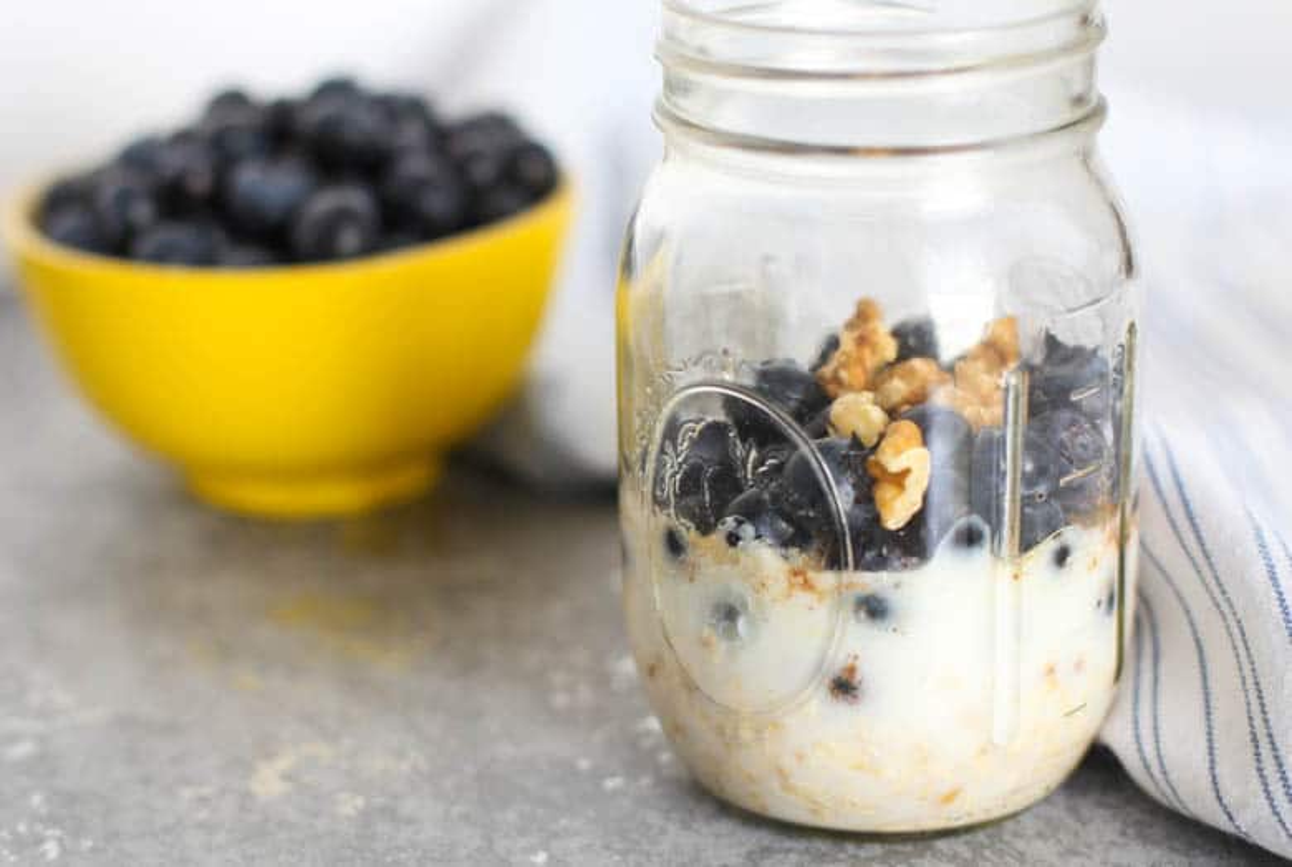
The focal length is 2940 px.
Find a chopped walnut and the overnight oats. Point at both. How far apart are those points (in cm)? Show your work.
Chopped walnut: pixel (984, 377), depth: about 44.1 cm
Overnight oats: pixel (882, 579), depth: about 44.2 cm
Offset in the image plane: about 3.4 cm
Depth offset = 44.2 - 44.1 = 0.1 cm
Total distance = sqrt(offset in the image plane^2 + depth offset^2) = sqrt(3.4^2 + 0.1^2) = 3.4 cm
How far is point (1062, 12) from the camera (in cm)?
44.1
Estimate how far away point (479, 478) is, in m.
0.643
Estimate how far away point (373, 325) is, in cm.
59.5
